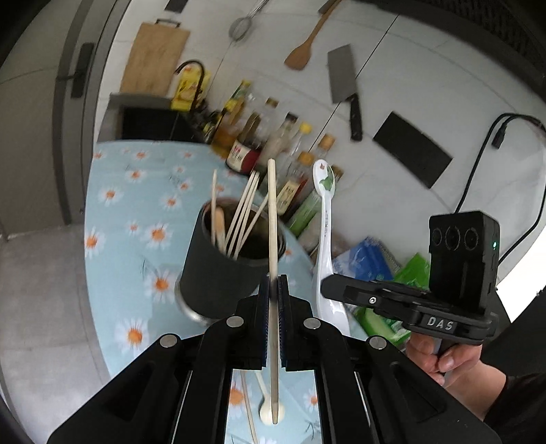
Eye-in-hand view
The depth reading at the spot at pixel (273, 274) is 12.6 cm.
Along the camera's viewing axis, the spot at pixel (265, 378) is 25.7 cm out.
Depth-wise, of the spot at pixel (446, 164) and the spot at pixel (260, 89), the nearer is the spot at pixel (446, 164).
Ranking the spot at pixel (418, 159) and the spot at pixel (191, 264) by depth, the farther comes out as the spot at pixel (418, 159).
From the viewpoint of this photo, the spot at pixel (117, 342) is 19.4 cm away.
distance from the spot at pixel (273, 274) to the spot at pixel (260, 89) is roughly 76.5 cm
